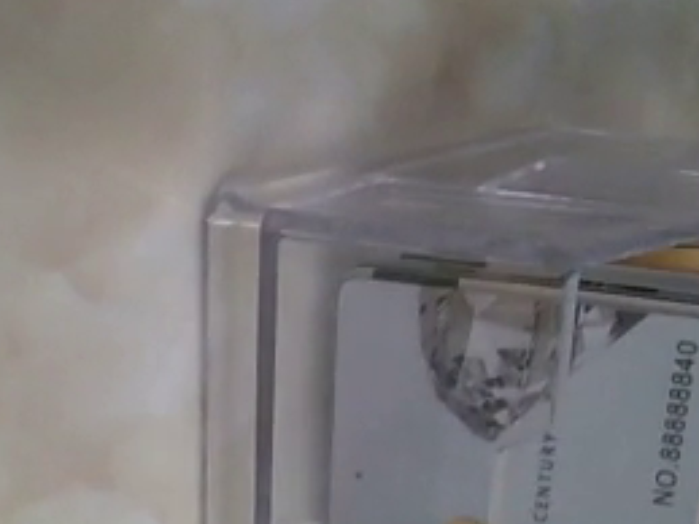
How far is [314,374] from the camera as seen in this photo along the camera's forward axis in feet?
0.562

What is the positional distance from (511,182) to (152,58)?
69 mm

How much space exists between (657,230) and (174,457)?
0.244 feet

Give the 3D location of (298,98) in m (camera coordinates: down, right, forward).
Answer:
(-0.024, -0.008, 0.156)

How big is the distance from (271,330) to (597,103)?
0.102 m

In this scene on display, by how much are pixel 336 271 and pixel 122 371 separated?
0.040 meters

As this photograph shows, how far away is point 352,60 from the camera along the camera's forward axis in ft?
0.538

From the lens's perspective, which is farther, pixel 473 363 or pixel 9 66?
pixel 473 363

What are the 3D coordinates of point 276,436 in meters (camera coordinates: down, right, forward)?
(0.028, -0.012, 0.168)

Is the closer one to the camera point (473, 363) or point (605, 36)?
point (473, 363)

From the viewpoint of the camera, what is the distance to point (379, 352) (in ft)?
0.509

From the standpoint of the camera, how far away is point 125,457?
0.143 meters

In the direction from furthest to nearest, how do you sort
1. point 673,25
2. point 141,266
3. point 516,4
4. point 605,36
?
point 673,25 → point 605,36 → point 516,4 → point 141,266

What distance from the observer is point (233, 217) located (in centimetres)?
15.0

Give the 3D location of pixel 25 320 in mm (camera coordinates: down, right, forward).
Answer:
(7, -39, 125)

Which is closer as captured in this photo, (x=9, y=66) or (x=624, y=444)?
(x=9, y=66)

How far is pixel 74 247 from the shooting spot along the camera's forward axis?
128mm

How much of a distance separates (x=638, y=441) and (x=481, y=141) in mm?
67

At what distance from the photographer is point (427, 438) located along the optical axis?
0.157 meters

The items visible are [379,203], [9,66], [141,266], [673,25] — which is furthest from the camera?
[673,25]

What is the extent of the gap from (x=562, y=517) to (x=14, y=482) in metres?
0.078

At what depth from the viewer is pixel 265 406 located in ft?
0.538

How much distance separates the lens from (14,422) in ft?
0.415
